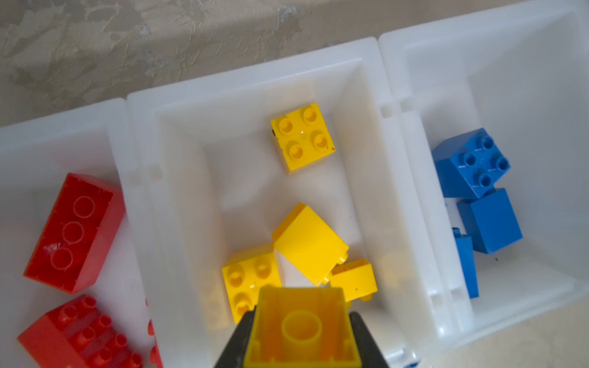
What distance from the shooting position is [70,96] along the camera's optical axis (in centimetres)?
19.5

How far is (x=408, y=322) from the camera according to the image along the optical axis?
0.15 metres

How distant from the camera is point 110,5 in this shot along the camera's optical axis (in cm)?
19.8

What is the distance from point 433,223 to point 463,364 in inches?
6.03

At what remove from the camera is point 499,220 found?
0.18m

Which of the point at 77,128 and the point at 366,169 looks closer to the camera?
the point at 77,128

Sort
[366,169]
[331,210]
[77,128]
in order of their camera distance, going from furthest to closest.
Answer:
1. [331,210]
2. [366,169]
3. [77,128]

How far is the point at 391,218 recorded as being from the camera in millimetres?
136

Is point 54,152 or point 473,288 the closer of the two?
point 54,152

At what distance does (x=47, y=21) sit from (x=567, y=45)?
1.145ft

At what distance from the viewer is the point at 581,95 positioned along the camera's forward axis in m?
0.14

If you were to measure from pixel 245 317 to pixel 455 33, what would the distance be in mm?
154

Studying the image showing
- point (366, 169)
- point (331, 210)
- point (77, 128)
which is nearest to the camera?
point (77, 128)

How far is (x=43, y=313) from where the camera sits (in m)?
0.16

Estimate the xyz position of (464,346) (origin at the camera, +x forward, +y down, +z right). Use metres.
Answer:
(0.196, 0.120, 0.135)

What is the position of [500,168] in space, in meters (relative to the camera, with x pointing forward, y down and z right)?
(0.163, -0.010, 0.137)

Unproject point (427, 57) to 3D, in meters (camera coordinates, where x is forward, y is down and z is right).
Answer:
(0.140, -0.066, 0.075)

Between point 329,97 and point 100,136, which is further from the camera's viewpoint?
point 329,97

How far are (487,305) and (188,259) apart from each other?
18.1 centimetres

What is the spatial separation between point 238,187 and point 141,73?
10.8 cm

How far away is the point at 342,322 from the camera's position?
7.9 cm

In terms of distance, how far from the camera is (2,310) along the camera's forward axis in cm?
14.8
